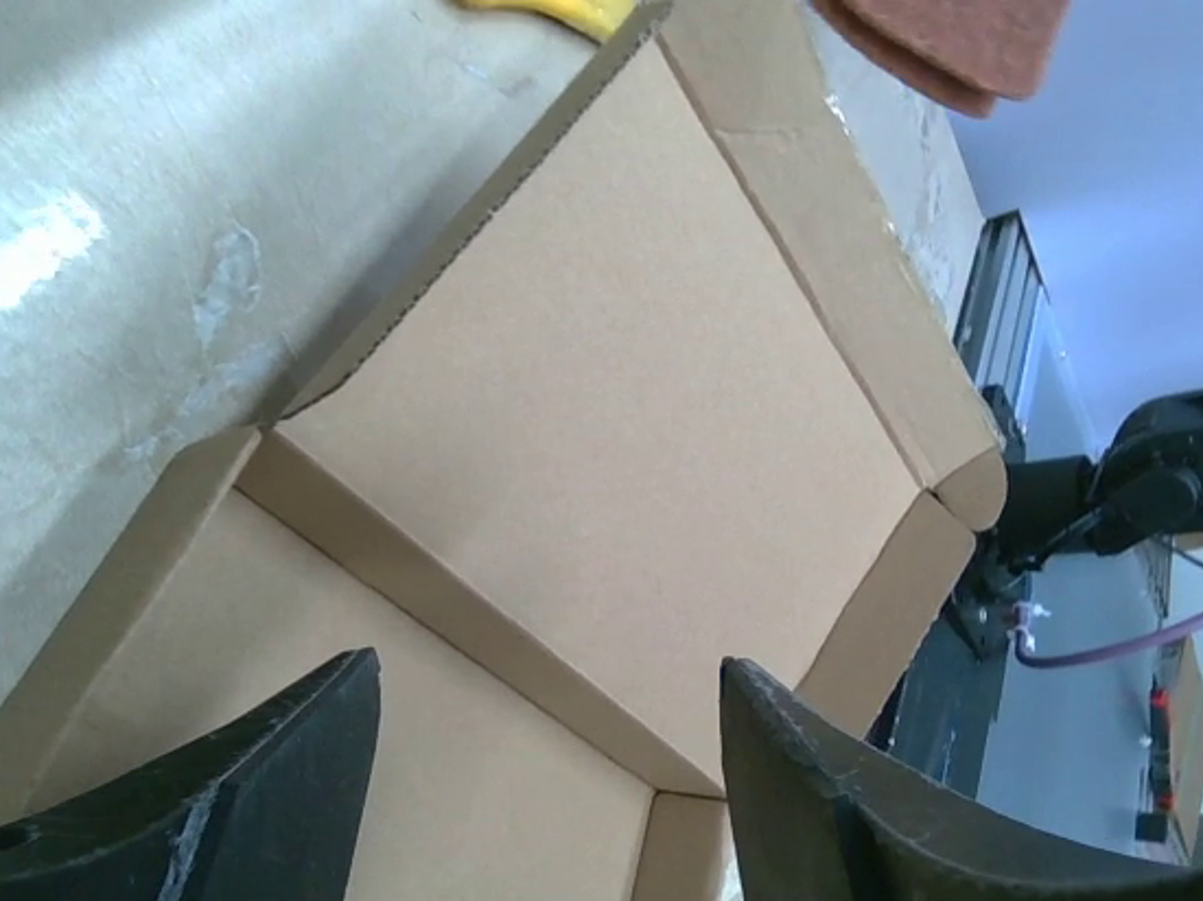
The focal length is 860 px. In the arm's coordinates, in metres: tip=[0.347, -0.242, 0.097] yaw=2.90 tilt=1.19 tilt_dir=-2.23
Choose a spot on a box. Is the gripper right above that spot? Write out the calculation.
Box: at (659, 427)
Spot straight below the gripper: (307, 673)
Offset right in the image: about 0.074 m
Offset up in the image: about 0.068 m
Image right, in the arm's axes = (cos(yaw), sin(yaw)) = (cos(2.90), sin(2.90)) = (-0.971, 0.239)
Image up, in the arm's axes = (-sin(yaw), cos(yaw)) = (-0.239, -0.971)
Move = offset right * image right + offset up * image up = 0.074 * (-0.971, 0.239) + 0.068 * (-0.239, -0.971) = (-0.088, -0.048) m
New position = tip + move = (0.347, -0.242) + (-0.088, -0.048) = (0.259, -0.290) m
Length of the move = sqrt((-0.088)^2 + (-0.048)^2) = 0.100 m
Lined up (within 0.02 m)? 0.100 >= 0.02, so no
